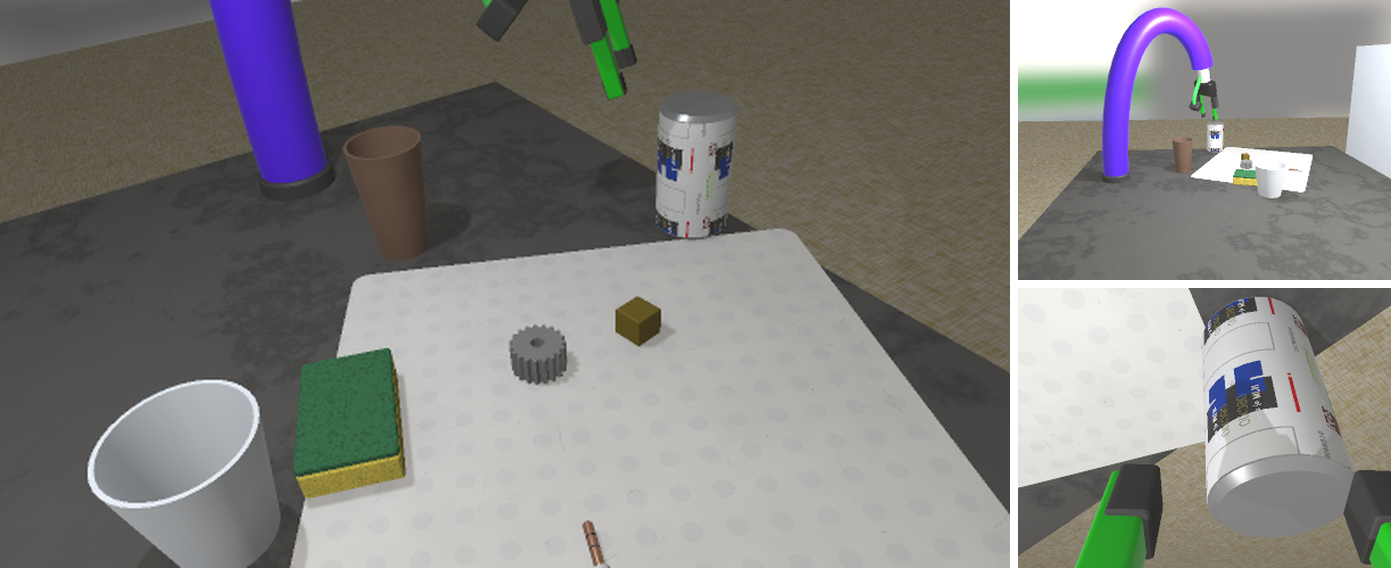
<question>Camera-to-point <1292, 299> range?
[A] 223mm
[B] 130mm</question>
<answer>[A]</answer>
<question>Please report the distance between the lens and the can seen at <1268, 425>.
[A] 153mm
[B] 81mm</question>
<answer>[A]</answer>
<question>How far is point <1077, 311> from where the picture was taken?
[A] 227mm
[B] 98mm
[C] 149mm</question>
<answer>[A]</answer>
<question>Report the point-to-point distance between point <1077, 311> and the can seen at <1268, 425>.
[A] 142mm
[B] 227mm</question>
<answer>[A]</answer>
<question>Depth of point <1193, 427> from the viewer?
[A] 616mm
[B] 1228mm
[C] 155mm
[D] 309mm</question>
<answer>[D]</answer>
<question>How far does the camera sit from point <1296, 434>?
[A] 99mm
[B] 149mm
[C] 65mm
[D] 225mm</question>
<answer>[B]</answer>
